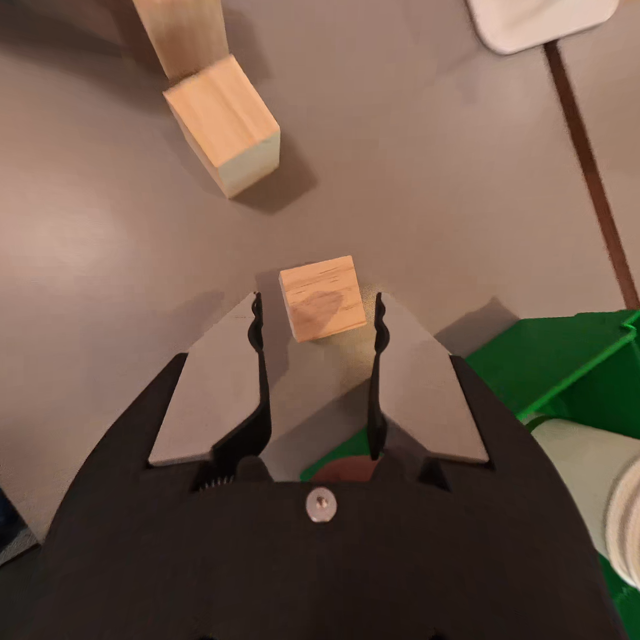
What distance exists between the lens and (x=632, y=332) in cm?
16.6

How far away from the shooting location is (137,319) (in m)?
0.209

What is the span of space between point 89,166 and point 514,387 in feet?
1.115

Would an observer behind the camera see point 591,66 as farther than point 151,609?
Yes

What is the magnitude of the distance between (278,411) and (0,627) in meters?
0.485

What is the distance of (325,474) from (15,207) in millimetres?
299

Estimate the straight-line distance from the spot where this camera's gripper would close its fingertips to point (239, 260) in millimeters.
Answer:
101

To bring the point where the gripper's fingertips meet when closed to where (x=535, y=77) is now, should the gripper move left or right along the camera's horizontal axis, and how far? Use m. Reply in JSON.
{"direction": "right", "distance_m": 0.211}

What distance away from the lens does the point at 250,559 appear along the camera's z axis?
4.3cm

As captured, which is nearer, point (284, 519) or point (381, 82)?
point (284, 519)

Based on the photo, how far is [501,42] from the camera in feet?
0.819

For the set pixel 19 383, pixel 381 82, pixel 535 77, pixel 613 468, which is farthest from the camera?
pixel 535 77

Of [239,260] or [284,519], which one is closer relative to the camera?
[284,519]

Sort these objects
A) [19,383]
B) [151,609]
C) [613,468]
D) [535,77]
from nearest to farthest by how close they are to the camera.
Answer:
[151,609], [613,468], [19,383], [535,77]

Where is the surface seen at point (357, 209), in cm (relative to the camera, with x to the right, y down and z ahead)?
(3.3, -9.7, 23.7)

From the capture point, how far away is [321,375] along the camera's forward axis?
238 millimetres

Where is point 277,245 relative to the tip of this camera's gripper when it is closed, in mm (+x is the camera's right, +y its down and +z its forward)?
(-35, -48, 73)

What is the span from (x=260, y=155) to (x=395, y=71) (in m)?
0.158

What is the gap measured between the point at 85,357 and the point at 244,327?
0.181 meters

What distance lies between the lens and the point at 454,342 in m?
0.260

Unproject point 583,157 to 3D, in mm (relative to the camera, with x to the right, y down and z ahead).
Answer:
(271, -167, 276)

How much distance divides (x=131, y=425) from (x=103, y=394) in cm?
18.7

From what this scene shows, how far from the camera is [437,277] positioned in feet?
0.832

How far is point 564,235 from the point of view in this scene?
27.6cm

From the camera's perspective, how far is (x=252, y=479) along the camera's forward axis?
0.056m

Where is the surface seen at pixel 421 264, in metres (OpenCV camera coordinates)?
(0.094, -0.052, 0.250)

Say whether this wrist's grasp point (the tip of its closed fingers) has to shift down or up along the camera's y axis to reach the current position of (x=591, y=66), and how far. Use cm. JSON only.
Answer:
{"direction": "up", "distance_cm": 24.3}
